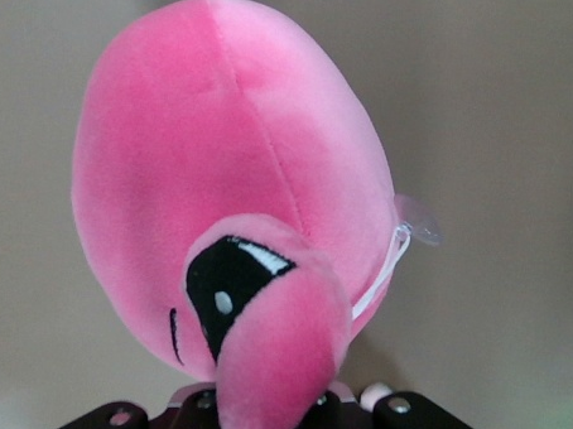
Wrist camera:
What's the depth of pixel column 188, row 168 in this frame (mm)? 159 mm
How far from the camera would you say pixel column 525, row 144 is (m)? 0.512 m
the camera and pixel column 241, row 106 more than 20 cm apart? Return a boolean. False
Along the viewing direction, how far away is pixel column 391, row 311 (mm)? 590 mm
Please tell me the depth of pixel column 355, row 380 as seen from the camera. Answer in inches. 25.0 in
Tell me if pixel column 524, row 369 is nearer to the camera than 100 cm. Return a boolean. True
